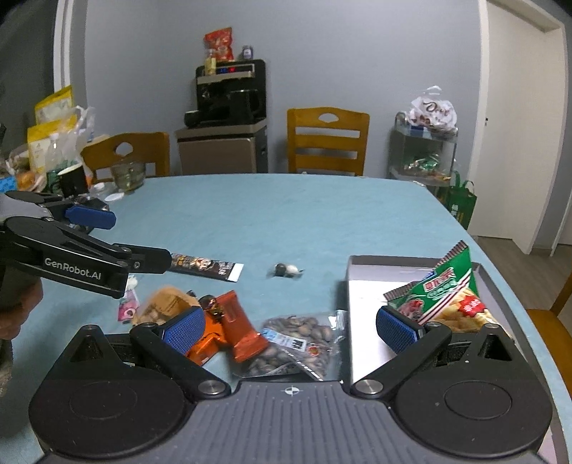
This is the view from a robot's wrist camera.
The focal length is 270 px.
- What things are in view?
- Snack packets, a tray, a table, chairs, a gripper
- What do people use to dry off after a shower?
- A towel
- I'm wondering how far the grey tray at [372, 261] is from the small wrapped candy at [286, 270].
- 10.9 centimeters
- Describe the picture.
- A dark gripper with blue tips is held over a blue table with scattered snack packets and a tray holding a red and green packet.
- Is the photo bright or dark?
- Bright
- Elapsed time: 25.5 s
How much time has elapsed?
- 25.5 s
